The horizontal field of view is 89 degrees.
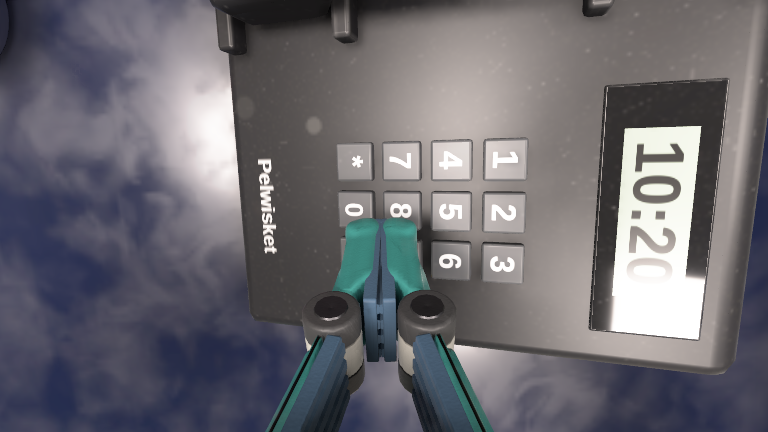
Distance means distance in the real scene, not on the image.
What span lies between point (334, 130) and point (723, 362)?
0.554 feet

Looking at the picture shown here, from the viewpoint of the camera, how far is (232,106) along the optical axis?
0.649ft

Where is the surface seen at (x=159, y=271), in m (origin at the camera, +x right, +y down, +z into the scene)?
(-0.121, 0.030, 0.212)

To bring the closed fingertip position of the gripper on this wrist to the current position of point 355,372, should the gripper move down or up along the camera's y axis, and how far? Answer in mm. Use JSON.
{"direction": "down", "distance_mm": 23}

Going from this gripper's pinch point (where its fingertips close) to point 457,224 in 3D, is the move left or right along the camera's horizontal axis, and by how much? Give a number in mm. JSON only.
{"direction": "right", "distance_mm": 30}

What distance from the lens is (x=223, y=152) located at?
0.661ft

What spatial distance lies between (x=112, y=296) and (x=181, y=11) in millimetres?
154

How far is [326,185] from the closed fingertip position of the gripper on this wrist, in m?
0.054

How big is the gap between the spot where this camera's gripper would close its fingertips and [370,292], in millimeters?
30

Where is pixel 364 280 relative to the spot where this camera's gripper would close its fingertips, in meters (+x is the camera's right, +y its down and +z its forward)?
(-0.005, 0.000, -0.025)

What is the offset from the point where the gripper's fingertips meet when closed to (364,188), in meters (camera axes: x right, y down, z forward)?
(-0.008, -0.030, 0.032)

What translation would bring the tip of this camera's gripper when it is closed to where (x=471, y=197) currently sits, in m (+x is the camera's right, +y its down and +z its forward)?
(0.035, -0.025, 0.017)

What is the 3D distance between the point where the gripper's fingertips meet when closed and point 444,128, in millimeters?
60

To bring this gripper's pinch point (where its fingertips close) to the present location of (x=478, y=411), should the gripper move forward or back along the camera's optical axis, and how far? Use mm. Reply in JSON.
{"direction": "back", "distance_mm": 53}

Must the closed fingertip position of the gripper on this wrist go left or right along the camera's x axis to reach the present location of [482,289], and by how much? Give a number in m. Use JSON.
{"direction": "right", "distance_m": 0.041}

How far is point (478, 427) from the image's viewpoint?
72 mm

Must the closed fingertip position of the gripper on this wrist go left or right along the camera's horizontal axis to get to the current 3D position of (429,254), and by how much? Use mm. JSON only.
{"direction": "right", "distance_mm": 20}

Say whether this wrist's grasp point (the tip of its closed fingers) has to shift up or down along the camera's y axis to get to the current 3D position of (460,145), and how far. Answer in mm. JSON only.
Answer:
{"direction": "up", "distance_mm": 45}

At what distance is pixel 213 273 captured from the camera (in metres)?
0.212

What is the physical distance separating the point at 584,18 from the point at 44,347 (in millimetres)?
307
